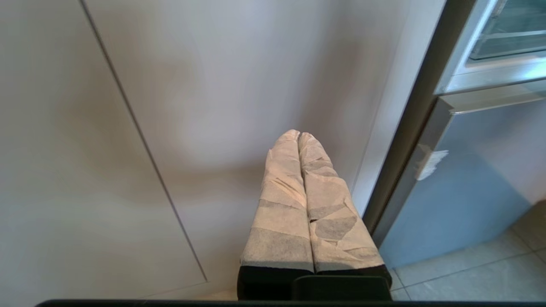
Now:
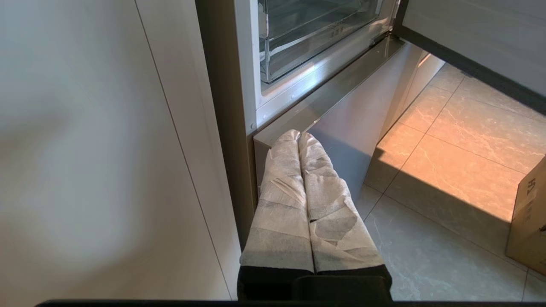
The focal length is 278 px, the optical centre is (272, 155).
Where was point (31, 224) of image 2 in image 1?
[226, 95]
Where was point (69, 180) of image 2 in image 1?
[254, 71]
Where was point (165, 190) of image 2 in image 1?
[296, 104]
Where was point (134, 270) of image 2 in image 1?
[257, 160]
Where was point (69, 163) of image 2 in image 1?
[258, 59]
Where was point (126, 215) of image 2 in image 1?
[270, 112]
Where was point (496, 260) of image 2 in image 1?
out of view
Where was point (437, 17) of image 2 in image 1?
out of view
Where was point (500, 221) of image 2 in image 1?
out of view
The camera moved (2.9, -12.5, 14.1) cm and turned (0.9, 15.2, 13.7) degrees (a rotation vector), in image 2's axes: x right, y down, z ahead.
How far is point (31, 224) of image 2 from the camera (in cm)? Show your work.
Same point in image 1: (226, 95)
Lens distortion: small
Without the rotation = (226, 95) rotated by (-0.9, -15.2, -13.7) degrees = (132, 117)
Disparity in y = 117 - 224 = -107 px
Pixels from centre = 117 - 155 = -38 px
Depth = (focal length * move down - pixels from centre * move ahead) / disparity = (278 * (-12.5) - (-38) * 14.1) / (-107) = (-3475 - (-535.8)) / (-107) = -2939.2 / (-107) = 27.5 cm
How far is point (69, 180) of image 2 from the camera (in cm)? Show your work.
Same point in image 1: (254, 71)
Lens distortion: small
Without the rotation = (254, 71) rotated by (-0.9, -15.2, -13.7) degrees = (157, 87)
Disparity in y = 87 - 180 = -93 px
Pixels from centre = 87 - 155 = -68 px
Depth = (focal length * move down - pixels from centre * move ahead) / disparity = (278 * (-12.5) - (-68) * 14.1) / (-93) = (-3475 - (-958.8)) / (-93) = -2516.2 / (-93) = 27.1 cm
